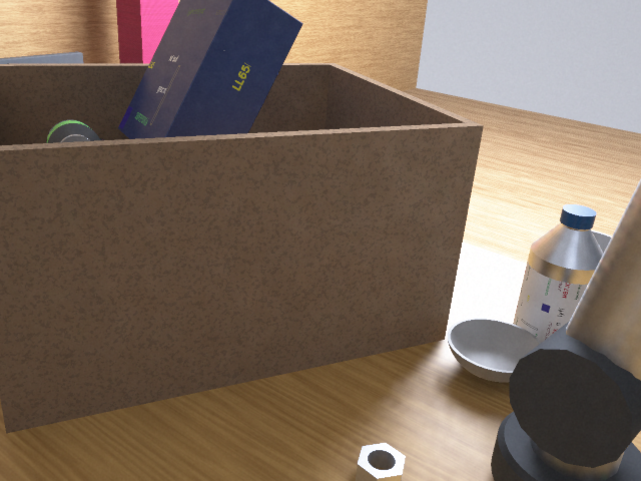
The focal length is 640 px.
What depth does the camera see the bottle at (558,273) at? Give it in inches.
23.0 in
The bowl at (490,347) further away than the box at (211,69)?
yes
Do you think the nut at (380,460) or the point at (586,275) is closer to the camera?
the nut at (380,460)
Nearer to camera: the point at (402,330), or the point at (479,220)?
the point at (402,330)
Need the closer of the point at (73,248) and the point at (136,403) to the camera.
the point at (73,248)
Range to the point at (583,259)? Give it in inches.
22.8 in
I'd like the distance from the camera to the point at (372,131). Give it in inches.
19.9 in
